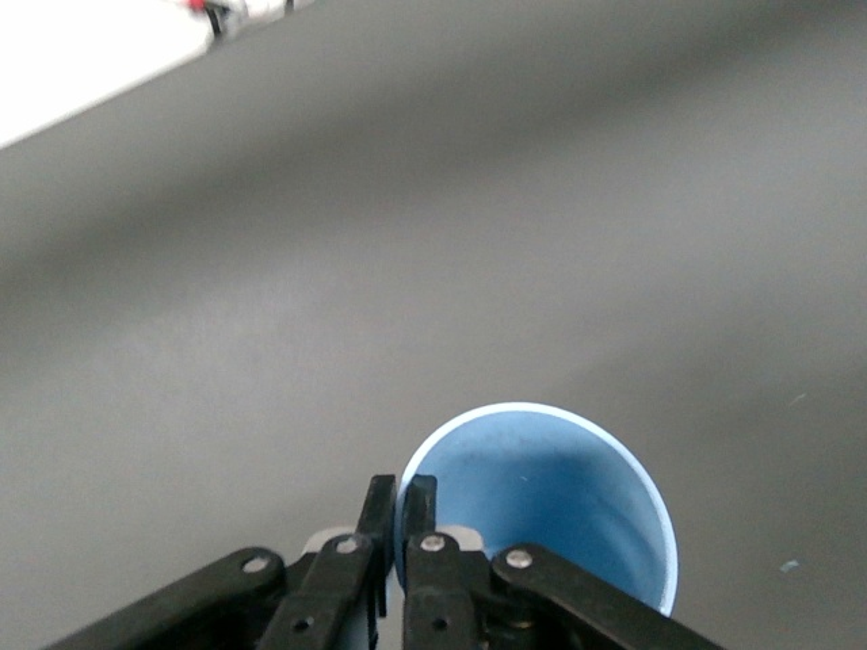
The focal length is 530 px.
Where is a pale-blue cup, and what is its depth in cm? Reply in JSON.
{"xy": [542, 508], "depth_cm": 19.1}
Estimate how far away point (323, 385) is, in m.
0.480
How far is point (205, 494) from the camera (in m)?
0.491
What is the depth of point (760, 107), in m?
0.447
